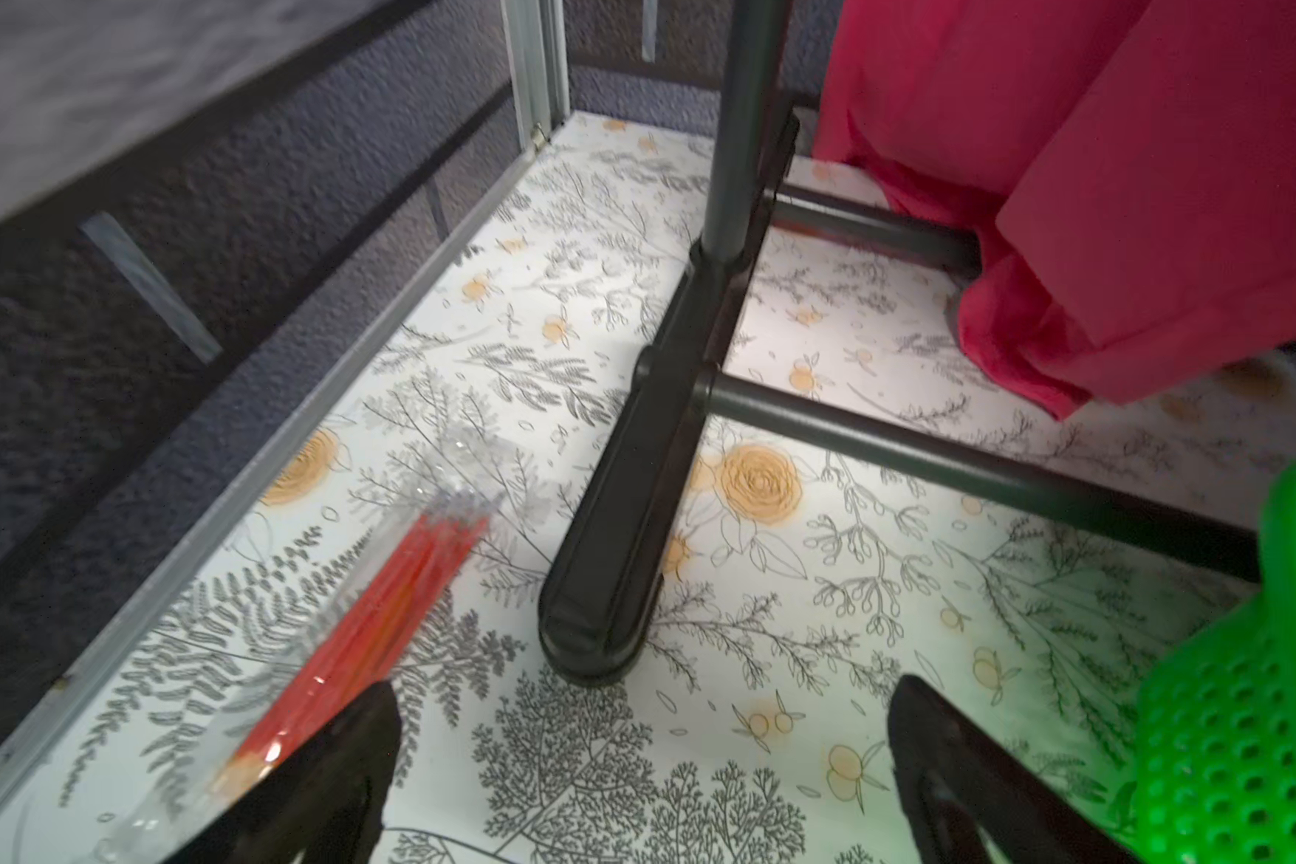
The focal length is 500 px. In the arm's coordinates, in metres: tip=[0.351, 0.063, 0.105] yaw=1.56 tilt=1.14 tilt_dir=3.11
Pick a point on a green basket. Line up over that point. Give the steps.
Green basket: at (1209, 742)
Where the gripper would land: (628, 759)
Error right in the image ~ 0.165 m
Error up in the image ~ 0.000 m
Image right, in the arm's axes = (cos(yaw), sin(yaw)) = (cos(1.56), sin(1.56)) = (0.011, 1.000)
Image up, in the arm's axes = (-sin(yaw), cos(yaw)) = (-1.000, 0.011)
Move = error right * image right + error up * image up = 0.165 * (0.011, 1.000) + 0.000 * (-1.000, 0.011) = (0.002, 0.165) m
Goal = tip + move = (0.351, 0.063) + (0.002, 0.165) = (0.353, 0.228) m
Length of the move = sqrt(0.002**2 + 0.165**2) = 0.165 m
Lined up to begin with (within 0.02 m)? 0.165 >= 0.02, so no
